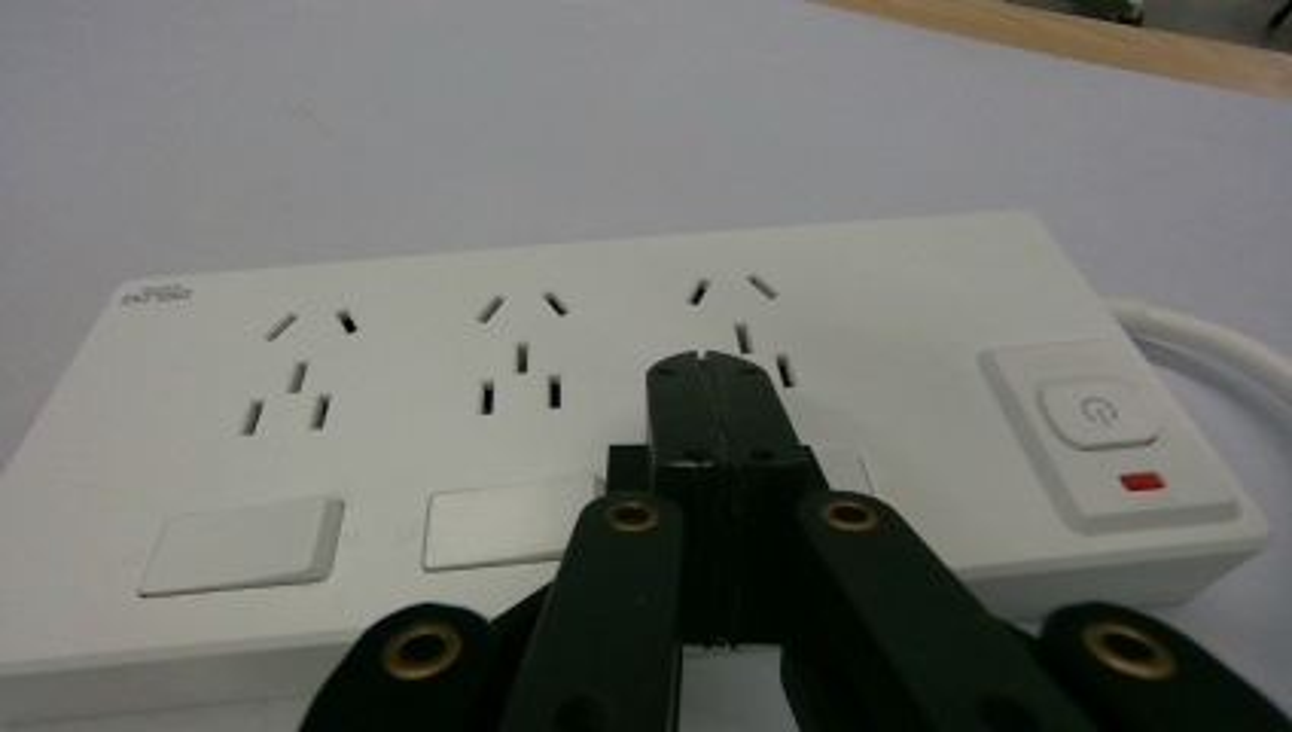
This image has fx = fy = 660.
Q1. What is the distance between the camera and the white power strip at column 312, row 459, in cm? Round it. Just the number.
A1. 12

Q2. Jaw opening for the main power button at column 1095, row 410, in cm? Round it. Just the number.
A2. 2

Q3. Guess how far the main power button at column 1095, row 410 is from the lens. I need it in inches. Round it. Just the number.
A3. 5

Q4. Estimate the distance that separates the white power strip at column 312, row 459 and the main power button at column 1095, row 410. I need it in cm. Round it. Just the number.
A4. 14

